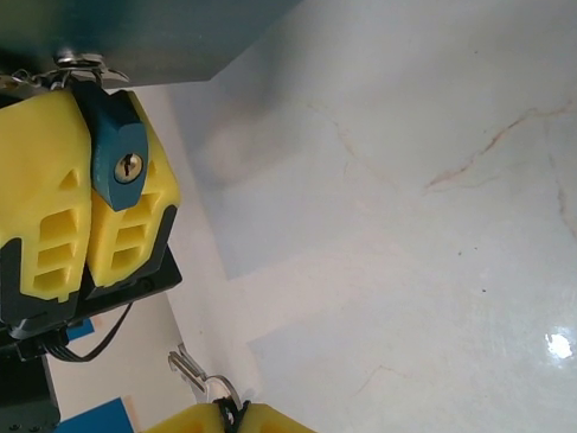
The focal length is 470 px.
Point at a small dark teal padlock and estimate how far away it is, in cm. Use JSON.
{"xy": [117, 131], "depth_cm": 10.8}
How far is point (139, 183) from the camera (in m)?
0.124
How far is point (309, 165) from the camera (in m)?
0.188
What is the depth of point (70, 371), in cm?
77.6
